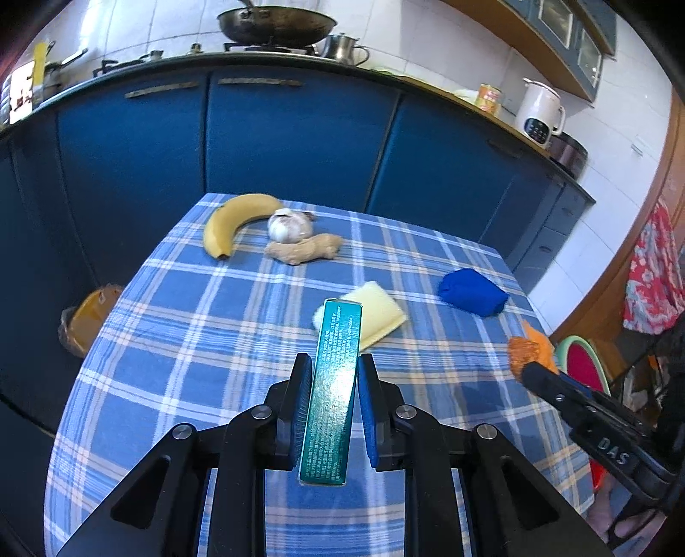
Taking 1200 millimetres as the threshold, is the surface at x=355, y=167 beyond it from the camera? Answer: No
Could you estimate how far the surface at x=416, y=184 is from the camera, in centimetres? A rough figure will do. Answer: 61 centimetres
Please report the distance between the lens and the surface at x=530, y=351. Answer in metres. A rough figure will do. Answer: 0.15 metres
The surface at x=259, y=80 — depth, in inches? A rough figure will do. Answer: 14 inches
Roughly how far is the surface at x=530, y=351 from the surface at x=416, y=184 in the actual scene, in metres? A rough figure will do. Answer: 0.56 metres
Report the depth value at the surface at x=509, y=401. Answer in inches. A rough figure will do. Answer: 9 inches
